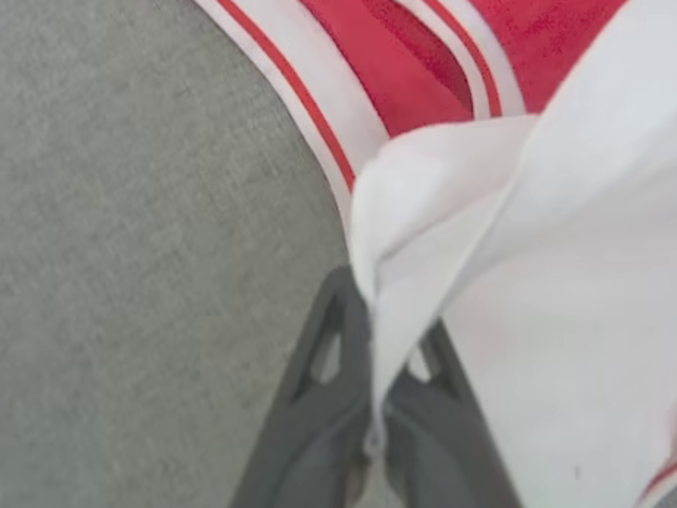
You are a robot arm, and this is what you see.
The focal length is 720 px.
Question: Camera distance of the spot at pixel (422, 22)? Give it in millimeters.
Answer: Roughly 229 mm.

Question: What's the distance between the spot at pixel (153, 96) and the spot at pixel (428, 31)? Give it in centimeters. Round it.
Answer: approx 10 cm

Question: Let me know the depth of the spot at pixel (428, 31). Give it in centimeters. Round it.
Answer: About 23 cm from the camera.

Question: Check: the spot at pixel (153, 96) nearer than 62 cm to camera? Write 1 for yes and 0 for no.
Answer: 1

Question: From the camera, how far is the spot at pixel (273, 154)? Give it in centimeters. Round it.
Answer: 24 cm from the camera.

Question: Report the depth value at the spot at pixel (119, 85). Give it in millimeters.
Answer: About 258 mm from the camera.

